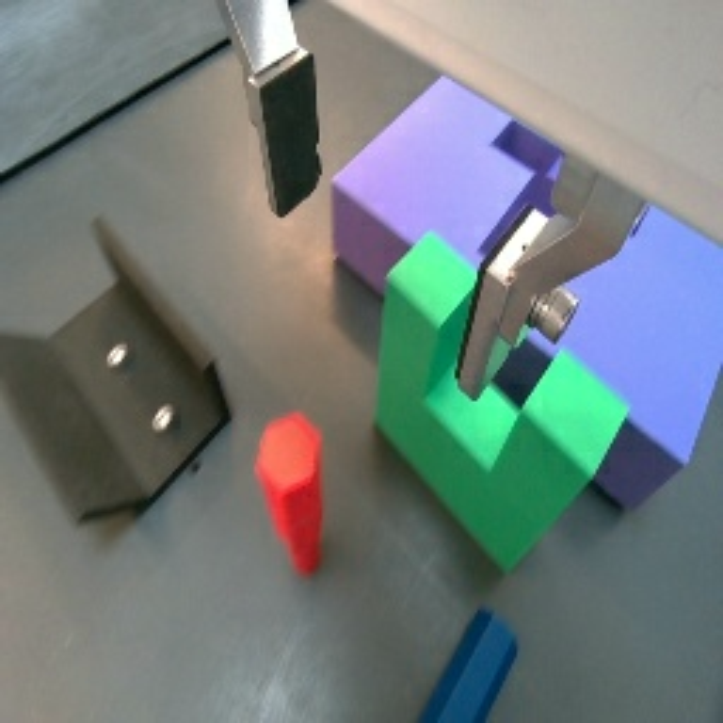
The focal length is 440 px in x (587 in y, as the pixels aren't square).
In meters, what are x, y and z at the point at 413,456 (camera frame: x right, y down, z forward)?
(0.035, 0.041, 0.255)

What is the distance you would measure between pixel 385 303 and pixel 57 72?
361 mm

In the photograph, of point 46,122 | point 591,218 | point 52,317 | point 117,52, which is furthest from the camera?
point 117,52

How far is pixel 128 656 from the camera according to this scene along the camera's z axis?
0.707 ft

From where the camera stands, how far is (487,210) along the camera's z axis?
0.916 ft

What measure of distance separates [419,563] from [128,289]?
22.2cm

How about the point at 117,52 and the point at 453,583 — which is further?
the point at 117,52

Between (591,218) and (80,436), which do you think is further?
(80,436)

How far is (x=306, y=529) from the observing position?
182 millimetres

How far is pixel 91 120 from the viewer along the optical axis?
391 millimetres

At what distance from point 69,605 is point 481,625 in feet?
0.682

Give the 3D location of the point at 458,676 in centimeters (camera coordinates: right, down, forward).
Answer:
(4.8, 10.7, 19.8)

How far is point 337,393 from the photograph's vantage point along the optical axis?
0.282 metres

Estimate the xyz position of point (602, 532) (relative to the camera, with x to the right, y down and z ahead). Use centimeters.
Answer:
(14.1, 7.3, 24.7)

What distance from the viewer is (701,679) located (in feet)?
0.713

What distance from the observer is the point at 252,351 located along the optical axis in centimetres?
29.4

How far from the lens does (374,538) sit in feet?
0.798

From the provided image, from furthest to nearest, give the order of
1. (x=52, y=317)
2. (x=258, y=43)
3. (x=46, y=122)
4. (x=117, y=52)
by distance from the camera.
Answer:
1. (x=117, y=52)
2. (x=46, y=122)
3. (x=52, y=317)
4. (x=258, y=43)

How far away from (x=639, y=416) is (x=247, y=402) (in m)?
0.217

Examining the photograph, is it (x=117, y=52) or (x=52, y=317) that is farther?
(x=117, y=52)

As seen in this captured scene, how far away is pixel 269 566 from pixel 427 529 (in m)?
0.088

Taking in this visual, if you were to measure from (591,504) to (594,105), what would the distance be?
0.236 m

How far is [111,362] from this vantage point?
27.3 centimetres
